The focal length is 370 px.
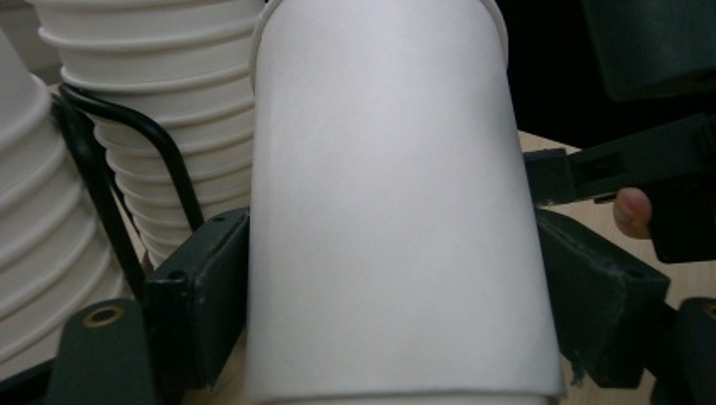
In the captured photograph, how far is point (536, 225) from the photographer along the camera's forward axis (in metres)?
0.078

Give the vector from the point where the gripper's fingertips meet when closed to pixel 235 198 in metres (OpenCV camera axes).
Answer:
(-0.065, -0.008, 0.051)

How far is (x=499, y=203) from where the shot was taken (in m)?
0.069

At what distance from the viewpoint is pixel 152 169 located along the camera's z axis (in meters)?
0.148

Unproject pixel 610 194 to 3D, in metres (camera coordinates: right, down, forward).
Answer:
(0.095, -0.003, 0.136)

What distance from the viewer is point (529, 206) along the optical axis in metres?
0.077

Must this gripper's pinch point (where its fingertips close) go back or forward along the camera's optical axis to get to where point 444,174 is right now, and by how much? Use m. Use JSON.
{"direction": "back", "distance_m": 0.046}

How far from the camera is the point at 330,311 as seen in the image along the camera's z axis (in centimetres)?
6.1

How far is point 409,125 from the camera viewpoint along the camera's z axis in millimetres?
68

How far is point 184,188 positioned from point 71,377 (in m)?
0.104

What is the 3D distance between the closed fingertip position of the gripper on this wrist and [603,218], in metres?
0.249

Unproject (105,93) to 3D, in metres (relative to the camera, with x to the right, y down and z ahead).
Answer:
(-0.090, -0.039, 0.130)

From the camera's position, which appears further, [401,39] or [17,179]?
[17,179]

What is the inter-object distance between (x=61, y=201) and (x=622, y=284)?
0.144m

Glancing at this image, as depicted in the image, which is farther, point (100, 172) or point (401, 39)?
point (100, 172)

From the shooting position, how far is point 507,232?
0.068 metres

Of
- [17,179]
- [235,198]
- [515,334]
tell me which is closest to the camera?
[515,334]

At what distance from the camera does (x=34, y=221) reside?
0.101 metres

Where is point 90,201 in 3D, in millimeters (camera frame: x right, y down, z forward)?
(-93, 0, 126)

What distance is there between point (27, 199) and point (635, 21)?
14.2 centimetres

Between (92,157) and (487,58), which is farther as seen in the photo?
(92,157)

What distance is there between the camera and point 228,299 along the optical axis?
7.8 cm

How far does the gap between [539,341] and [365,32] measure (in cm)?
6.7

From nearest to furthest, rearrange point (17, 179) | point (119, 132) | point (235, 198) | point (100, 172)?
point (17, 179) < point (100, 172) < point (119, 132) < point (235, 198)

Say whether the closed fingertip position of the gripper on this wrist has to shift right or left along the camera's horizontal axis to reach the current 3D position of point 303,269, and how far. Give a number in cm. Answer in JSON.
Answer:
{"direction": "left", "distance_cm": 2.0}

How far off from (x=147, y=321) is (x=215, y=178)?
0.097 metres

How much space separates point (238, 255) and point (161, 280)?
2.1cm
